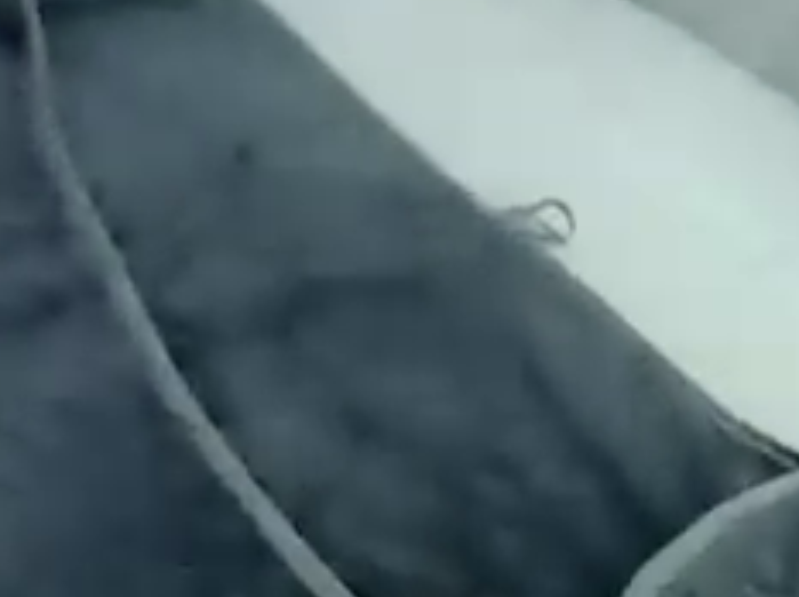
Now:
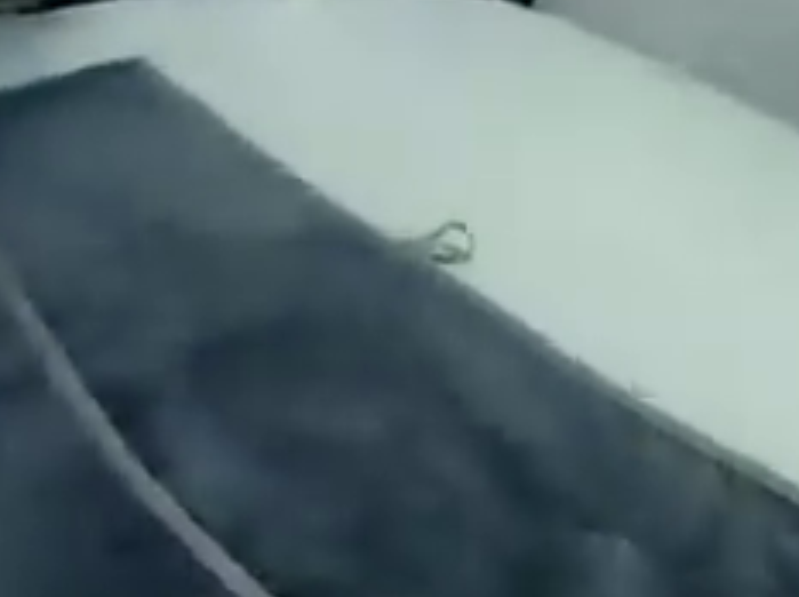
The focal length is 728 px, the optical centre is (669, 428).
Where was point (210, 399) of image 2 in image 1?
[285, 350]
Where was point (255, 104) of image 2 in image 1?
[352, 47]
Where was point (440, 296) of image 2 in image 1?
[536, 279]
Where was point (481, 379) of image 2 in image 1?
[574, 373]
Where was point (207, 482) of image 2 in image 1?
[273, 441]
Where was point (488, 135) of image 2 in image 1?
[586, 119]
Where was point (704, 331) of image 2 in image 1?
[791, 356]
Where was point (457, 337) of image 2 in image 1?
[551, 325]
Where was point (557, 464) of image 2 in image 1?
[647, 477]
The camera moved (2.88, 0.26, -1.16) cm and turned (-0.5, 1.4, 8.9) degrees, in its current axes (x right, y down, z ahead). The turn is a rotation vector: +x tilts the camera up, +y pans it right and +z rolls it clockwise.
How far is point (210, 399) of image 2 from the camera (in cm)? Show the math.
Match in image 1: (285, 350)
Lens distortion: too large to triangulate
Depth: about 20.9 cm
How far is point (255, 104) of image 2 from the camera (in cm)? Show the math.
Match in image 1: (352, 47)
Lens distortion: too large to triangulate
Depth: about 40.6 cm
